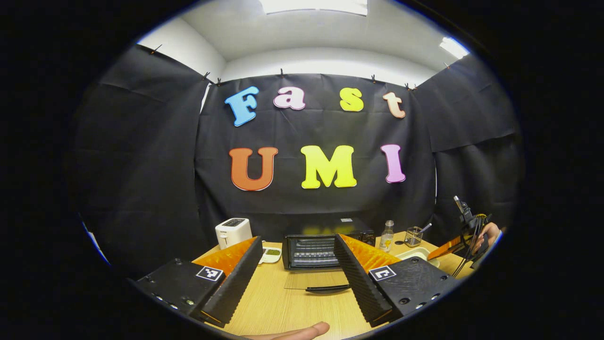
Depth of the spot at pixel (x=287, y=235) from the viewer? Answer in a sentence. The spot at pixel (x=287, y=235) has a depth from the camera of 46.1 centimeters.
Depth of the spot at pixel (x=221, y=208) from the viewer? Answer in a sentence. The spot at pixel (x=221, y=208) has a depth from the camera of 81.4 centimeters.
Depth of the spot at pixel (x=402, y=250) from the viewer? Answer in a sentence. The spot at pixel (x=402, y=250) has a depth from the camera of 50.1 centimeters.
